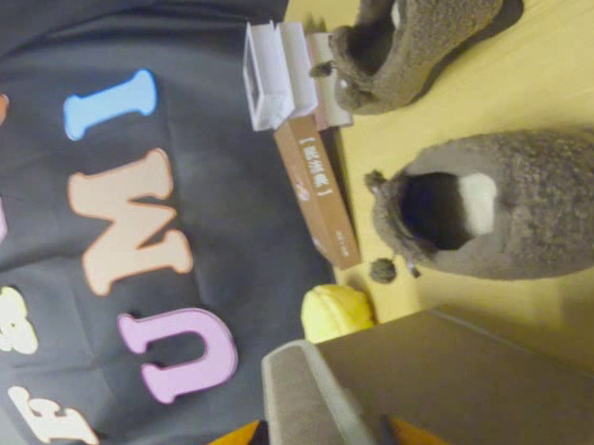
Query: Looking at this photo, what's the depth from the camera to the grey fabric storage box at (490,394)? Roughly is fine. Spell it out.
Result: fourteen centimetres
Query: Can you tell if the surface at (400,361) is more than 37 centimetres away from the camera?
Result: nope
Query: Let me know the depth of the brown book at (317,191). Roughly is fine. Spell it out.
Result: fifty-one centimetres
